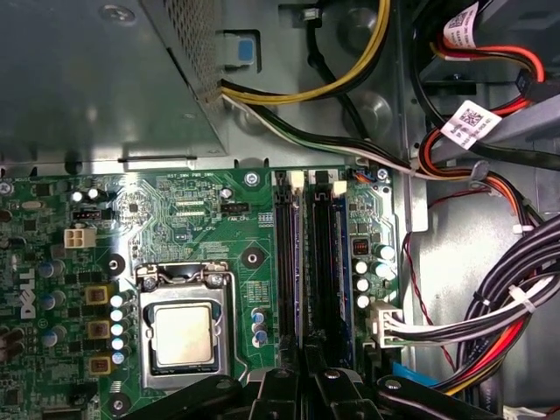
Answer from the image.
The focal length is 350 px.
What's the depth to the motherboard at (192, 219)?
approx. 0.190 m
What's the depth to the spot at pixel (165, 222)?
approx. 0.189 m
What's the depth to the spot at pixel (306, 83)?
approx. 0.205 m
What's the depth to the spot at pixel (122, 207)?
approx. 0.188 m
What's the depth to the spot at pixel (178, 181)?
approx. 0.190 m
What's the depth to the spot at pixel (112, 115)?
approx. 0.119 m
